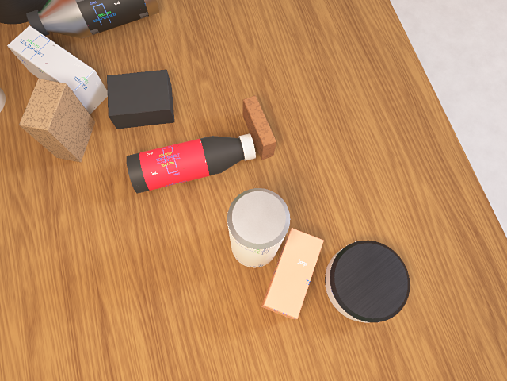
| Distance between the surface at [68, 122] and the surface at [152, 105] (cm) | 9cm |
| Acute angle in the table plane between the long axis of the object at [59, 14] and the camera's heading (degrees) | 61 degrees |
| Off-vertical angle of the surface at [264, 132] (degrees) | 90 degrees |
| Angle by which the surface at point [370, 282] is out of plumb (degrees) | 90 degrees |
